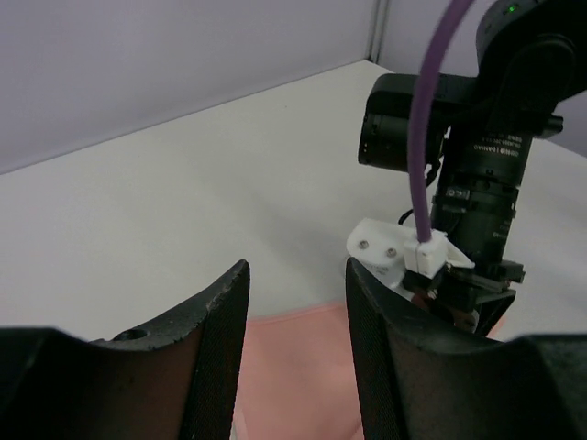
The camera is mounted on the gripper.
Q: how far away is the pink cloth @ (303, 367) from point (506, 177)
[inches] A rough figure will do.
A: 9 inches
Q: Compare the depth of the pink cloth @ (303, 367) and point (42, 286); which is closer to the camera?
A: the pink cloth @ (303, 367)
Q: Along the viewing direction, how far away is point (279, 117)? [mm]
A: 633 millimetres
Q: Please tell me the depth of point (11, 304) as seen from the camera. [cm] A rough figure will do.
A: 35 centimetres
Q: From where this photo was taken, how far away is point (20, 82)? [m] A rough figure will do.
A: 0.47 metres
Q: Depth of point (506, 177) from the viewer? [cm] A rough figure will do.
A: 25 centimetres
